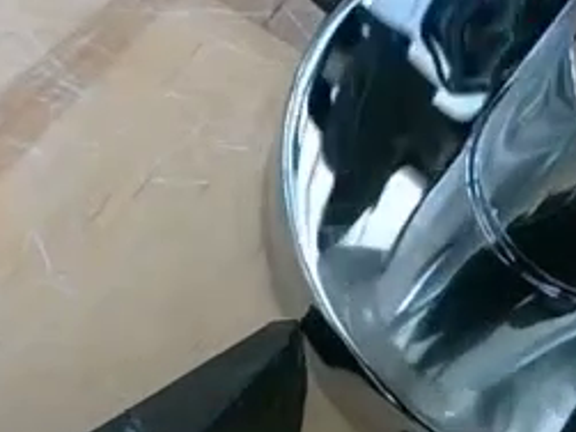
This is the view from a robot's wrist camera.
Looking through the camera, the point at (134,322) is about 10.3 cm away.
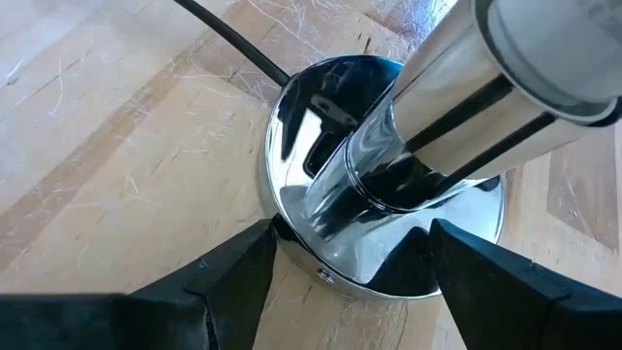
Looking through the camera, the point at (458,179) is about 7.5 cm away.
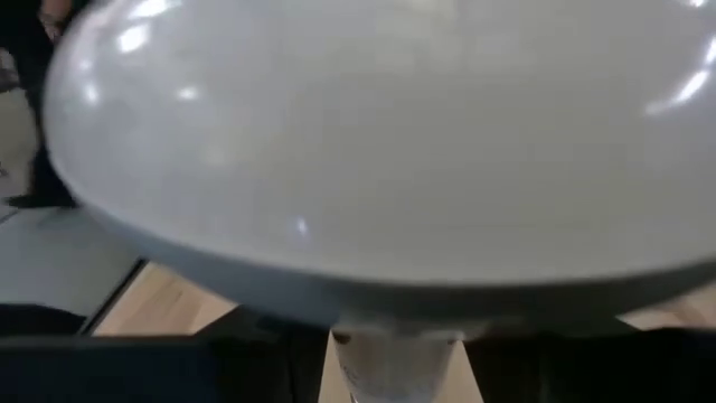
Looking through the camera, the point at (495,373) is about 7.9 cm away.
